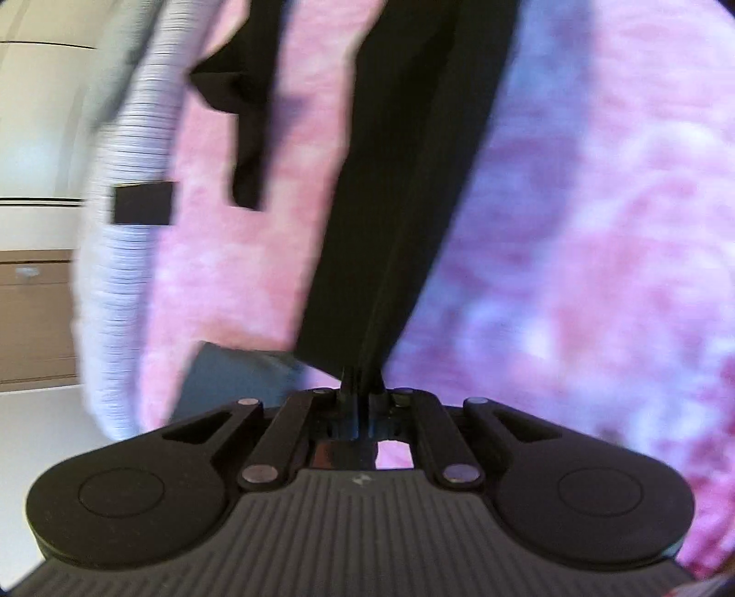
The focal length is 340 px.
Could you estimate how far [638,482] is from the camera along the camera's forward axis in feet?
0.152

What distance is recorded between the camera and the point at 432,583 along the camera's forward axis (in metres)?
0.036

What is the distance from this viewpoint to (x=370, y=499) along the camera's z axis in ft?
0.178

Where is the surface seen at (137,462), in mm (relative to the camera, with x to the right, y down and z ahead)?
(-51, 35, 54)

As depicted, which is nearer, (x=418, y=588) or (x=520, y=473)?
(x=418, y=588)

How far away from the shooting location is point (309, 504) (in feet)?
0.172

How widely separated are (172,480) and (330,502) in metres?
0.032

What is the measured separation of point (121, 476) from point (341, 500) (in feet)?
0.152

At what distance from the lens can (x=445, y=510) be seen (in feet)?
0.166

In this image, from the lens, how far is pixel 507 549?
0.040 metres

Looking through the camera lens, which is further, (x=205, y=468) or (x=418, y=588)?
(x=205, y=468)

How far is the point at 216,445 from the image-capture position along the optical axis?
67 mm

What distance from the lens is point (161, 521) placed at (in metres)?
0.041

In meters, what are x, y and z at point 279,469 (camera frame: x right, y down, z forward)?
(-0.019, 0.034, 0.062)

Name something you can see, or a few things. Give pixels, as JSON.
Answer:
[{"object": "dark tag", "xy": [143, 202]}, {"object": "lilac ribbed bedspread", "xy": [124, 257]}, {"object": "pink floral blanket", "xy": [574, 276]}, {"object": "black garment", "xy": [404, 193]}, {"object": "wooden cabinet", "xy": [37, 317]}]

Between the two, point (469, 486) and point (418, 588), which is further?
point (469, 486)

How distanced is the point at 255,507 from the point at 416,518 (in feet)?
0.093
